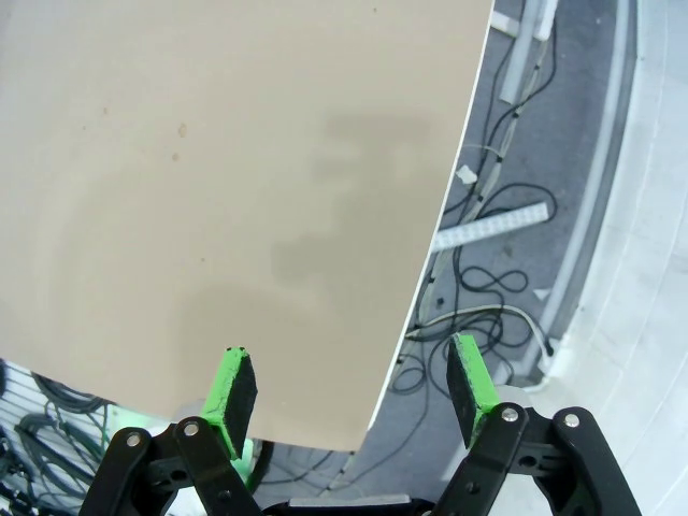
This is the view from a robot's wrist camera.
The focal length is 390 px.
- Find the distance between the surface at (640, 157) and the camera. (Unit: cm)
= 112.0
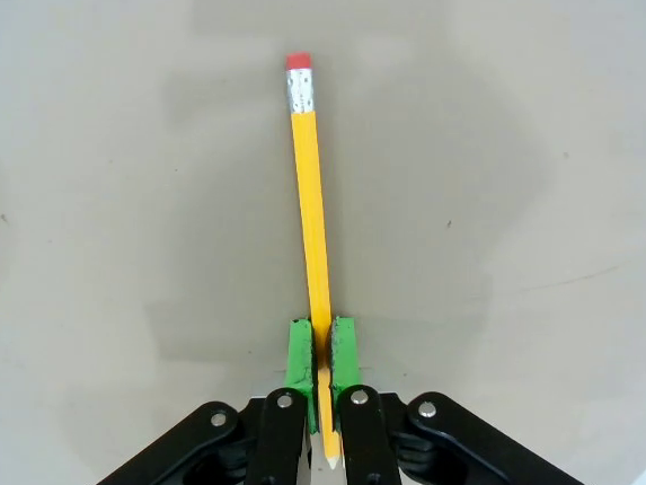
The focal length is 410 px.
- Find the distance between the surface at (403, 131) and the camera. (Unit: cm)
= 12.4
